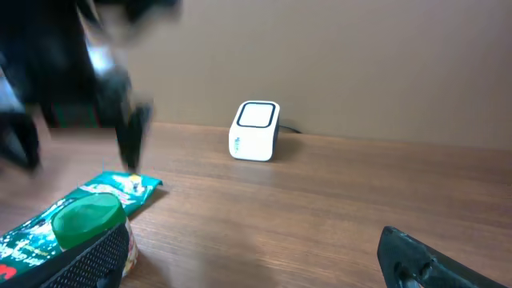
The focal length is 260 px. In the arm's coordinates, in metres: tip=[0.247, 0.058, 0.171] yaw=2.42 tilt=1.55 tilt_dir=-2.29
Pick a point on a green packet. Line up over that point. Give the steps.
Green packet: pixel (29, 245)
Where the gripper would land: below the picture
Gap right in the picture ≈ -0.288 m
Gap up in the picture ≈ 0.162 m
Picture right, in the arm's axes = (cos(yaw), sin(yaw)) = (cos(2.42), sin(2.42)) = (-0.751, 0.661)
Picture up, in the arm's axes = (-sin(yaw), cos(yaw)) = (-0.661, -0.751)
Move = gap right * picture right + gap up * picture up = -0.288 * (-0.751, 0.661) + 0.162 * (-0.661, -0.751) = (0.109, -0.312) m
Goal = tip + move = (0.247, 0.058) + (0.109, -0.312) = (0.356, -0.254) m
Length of the move = sqrt(0.109^2 + (-0.312)^2) = 0.330 m
Lined up already (within 0.02 m)? 0.330 >= 0.02, so no
